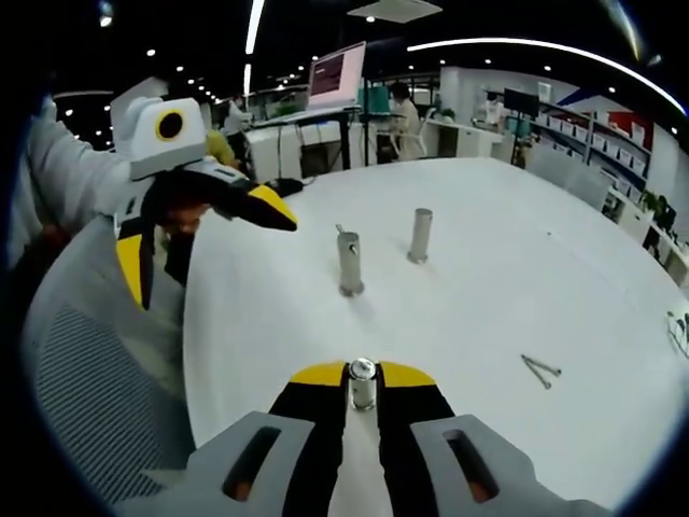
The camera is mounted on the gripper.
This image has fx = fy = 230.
- What's the depth of the spot at pixel 314,129 in this frame? Report lengths in centimeters. Reply in plain English.
- The camera is separated from the spot at pixel 314,129 by 173.9 cm.
- Work out how far the spot at pixel 479,327 is from the spot at pixel 296,236. Report lengths in centimeters. Reply in plain English.
- A string stretched from the spot at pixel 479,327 to the spot at pixel 296,236 would measure 26.6 cm.
- Need the farther of the spot at pixel 296,236 and the spot at pixel 479,327 from the camera. Reply in plain English.
- As for the spot at pixel 296,236 and the spot at pixel 479,327, the farther away is the spot at pixel 296,236.
- How far does the camera sit from the spot at pixel 333,275? Report lengths in centimeters. Reply in plain English.
- Looking through the camera, the spot at pixel 333,275 is about 25.6 cm away.
